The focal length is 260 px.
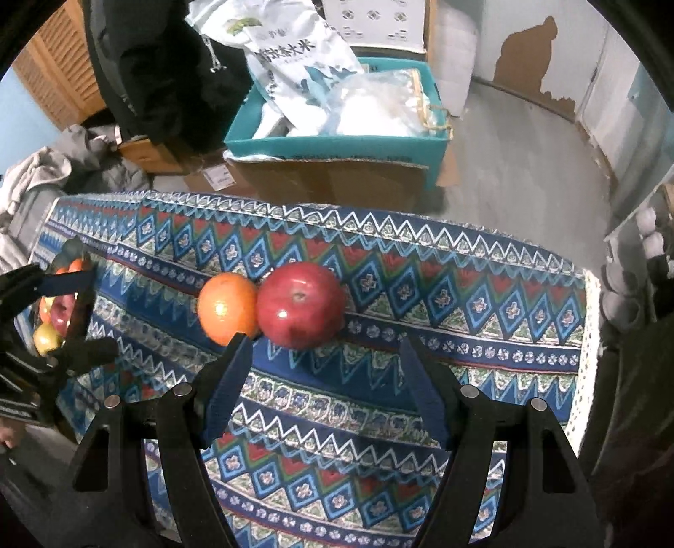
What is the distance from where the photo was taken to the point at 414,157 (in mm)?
337

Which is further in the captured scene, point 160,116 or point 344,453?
point 160,116

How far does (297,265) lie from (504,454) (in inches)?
9.95

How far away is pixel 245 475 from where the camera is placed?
0.601 ft

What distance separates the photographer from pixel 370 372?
0.696ft

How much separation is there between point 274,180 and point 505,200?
68.6cm

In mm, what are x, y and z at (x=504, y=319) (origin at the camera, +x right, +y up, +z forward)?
(165, -43, 196)

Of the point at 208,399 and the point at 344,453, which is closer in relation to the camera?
the point at 208,399

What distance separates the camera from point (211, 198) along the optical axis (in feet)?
0.915

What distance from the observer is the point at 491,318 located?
20.1 cm

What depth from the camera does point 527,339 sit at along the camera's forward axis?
18.4 centimetres

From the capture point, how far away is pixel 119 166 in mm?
739

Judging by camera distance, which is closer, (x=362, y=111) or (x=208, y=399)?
(x=208, y=399)

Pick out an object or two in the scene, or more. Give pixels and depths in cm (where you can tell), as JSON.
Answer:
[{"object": "printed white sack", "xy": [291, 55], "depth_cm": 32.1}, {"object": "cardboard box", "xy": [337, 181], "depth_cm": 41.9}, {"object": "grey floor", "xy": [527, 148], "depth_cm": 71.9}, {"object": "clear plastic bag", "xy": [375, 106]}, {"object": "teal crate", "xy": [337, 146], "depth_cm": 34.2}, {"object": "tabletop", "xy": [485, 304], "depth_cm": 20.4}]

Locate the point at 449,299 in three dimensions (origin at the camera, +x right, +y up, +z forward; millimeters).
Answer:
(111, -24, 214)

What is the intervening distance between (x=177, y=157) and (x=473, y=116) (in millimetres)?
1167

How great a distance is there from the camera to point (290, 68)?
31.4cm

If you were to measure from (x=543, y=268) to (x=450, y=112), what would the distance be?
0.895 metres
